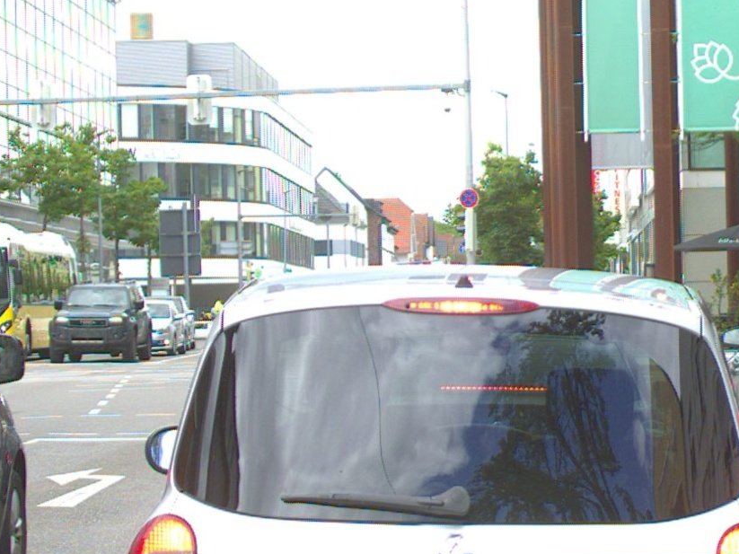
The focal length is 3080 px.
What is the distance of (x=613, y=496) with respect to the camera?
6851 mm

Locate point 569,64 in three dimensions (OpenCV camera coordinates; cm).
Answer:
(513, -541, 7859)

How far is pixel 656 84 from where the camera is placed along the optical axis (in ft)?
212

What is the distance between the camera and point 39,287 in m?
71.8

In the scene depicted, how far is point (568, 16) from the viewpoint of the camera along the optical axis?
258ft

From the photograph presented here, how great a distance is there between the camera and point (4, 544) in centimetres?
1443

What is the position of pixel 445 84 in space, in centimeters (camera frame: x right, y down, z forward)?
(161, -405, 6536)

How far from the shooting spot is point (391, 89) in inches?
2574

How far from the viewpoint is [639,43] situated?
64.7 m

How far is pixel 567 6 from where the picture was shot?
78603mm

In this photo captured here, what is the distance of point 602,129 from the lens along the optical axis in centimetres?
6481
